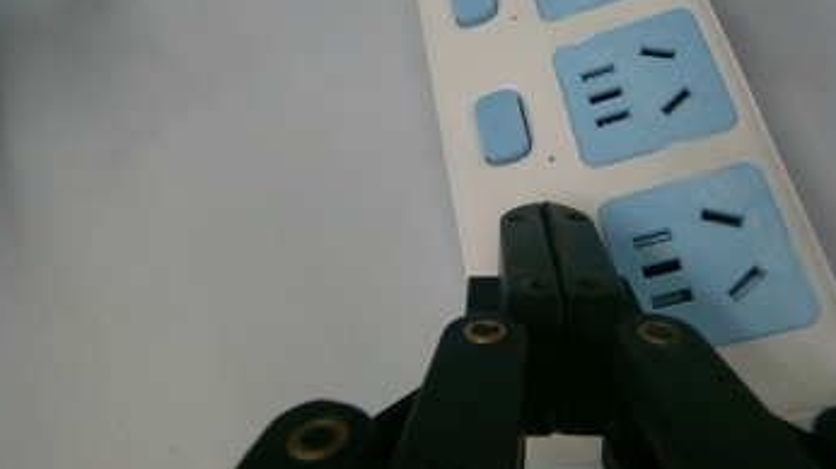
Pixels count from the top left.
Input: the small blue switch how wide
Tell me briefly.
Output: For the small blue switch, the width is 1.1cm.
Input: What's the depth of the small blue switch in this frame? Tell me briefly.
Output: The range from the camera to the small blue switch is 12.5cm.
